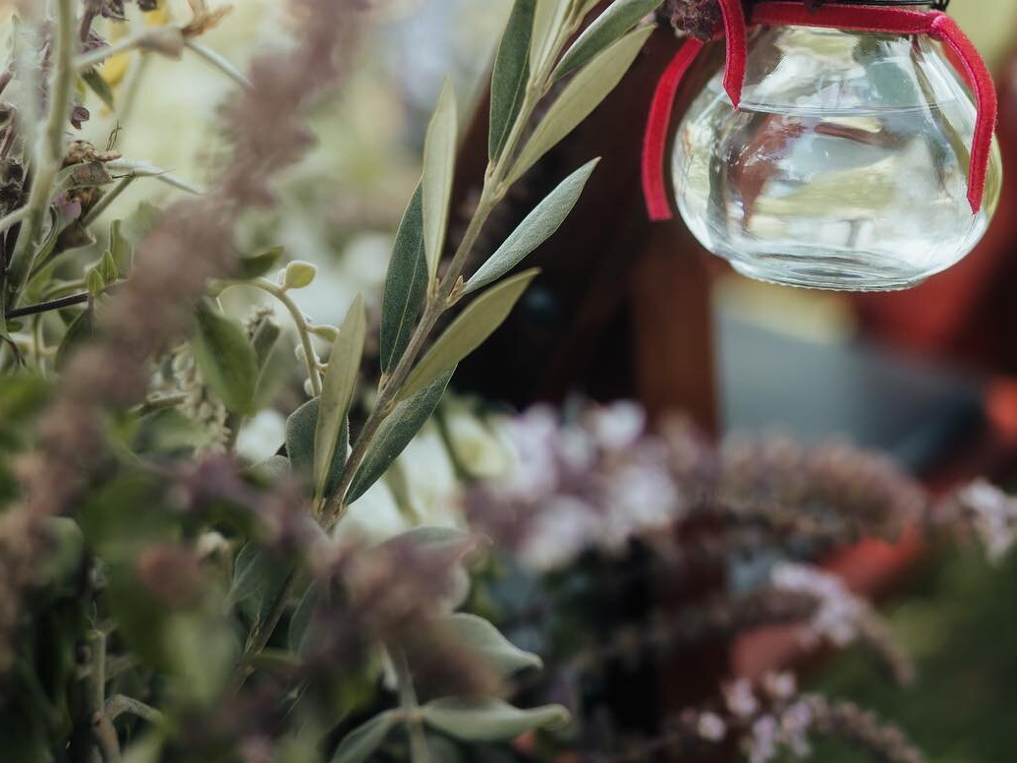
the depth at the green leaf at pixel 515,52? Around 0.405 m.
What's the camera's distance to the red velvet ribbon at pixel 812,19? Around 0.408 m.
